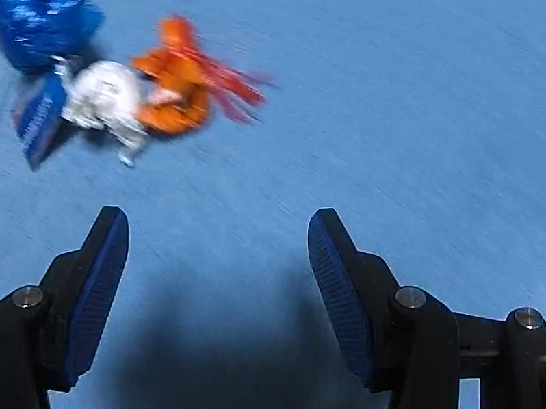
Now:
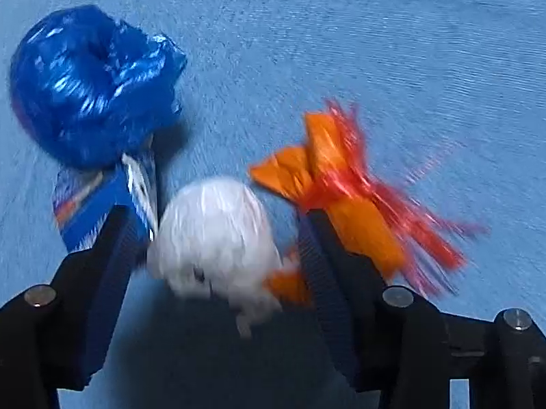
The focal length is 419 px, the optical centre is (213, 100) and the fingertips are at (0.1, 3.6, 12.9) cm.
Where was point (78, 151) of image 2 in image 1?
[26, 48]
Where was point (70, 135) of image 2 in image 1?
[22, 38]
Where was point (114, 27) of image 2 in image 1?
out of view
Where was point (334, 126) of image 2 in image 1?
[178, 26]
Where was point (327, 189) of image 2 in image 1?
[167, 56]
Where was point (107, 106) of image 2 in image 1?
[45, 20]
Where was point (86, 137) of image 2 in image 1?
[32, 39]
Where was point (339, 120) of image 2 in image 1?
[182, 24]
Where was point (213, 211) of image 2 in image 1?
[101, 72]
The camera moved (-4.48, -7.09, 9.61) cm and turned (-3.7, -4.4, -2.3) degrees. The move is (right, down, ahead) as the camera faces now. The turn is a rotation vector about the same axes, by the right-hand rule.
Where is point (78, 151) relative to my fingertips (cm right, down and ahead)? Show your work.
In image 1: (26, 48)
Lens distortion: too large to triangulate
Depth by eye ≈ 14.2 cm
Right of the camera ≈ -4.8 cm
Down from the camera ≈ 1.8 cm
Offset = (right, down, depth) - fingertips = (-4.8, 1.8, 14.2) - (0.1, 3.6, 12.9) = (-4.9, -1.8, 1.3) cm
Between the fingers? no
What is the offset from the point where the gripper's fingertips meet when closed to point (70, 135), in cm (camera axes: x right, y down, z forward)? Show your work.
In image 1: (22, 38)
Lens distortion: too large to triangulate
Depth by eye ≈ 13.7 cm
Right of the camera ≈ -4.9 cm
Down from the camera ≈ 1.2 cm
Offset = (right, down, depth) - fingertips = (-4.9, 1.2, 13.7) - (0.1, 3.6, 12.9) = (-5.0, -2.4, 0.8) cm
Between the fingers? no
